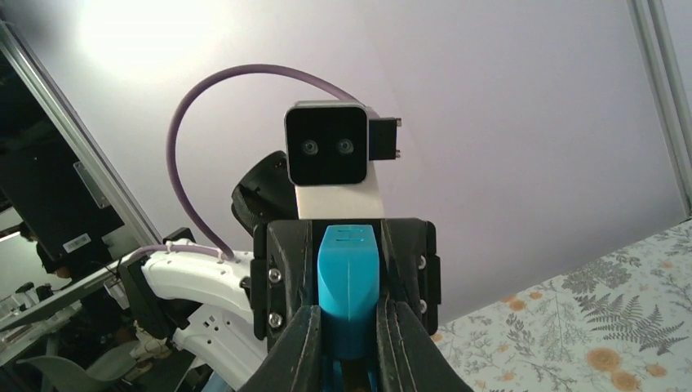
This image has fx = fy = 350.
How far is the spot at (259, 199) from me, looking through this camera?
26 cm

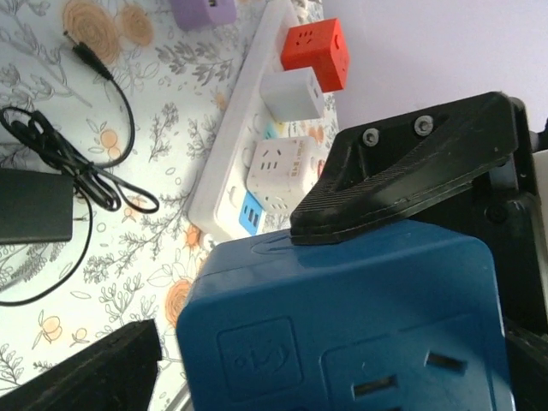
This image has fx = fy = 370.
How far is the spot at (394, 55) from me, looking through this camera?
67 cm

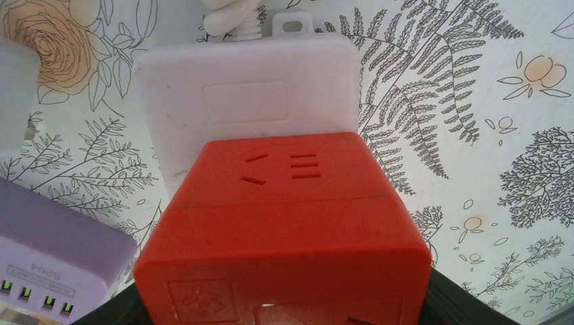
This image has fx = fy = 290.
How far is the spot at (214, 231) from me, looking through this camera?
6 cm

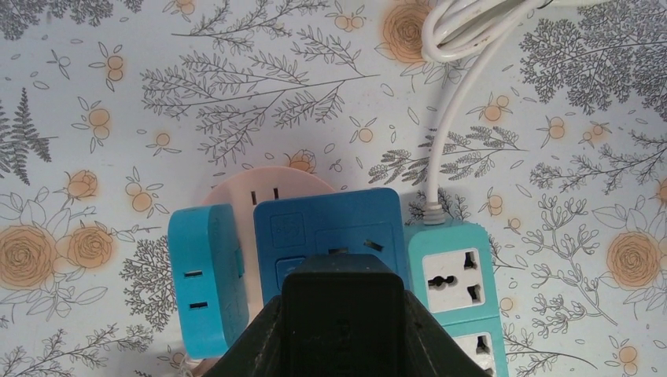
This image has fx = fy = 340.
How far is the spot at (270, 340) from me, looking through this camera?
7 cm

